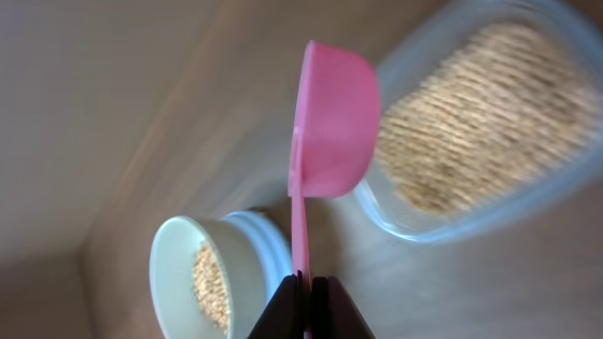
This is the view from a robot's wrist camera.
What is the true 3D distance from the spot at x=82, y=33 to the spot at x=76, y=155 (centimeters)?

Straight line: 28.6 centimeters.

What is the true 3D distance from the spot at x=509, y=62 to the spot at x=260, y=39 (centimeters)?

Straight line: 29.9 centimeters.

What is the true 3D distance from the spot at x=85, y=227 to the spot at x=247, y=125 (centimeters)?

Straight line: 69.2 centimeters.

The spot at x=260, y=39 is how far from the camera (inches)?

I'd say 17.0 inches.

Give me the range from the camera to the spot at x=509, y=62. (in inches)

8.6 inches, roughly.

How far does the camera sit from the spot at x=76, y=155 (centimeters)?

That's 64.8 centimeters.

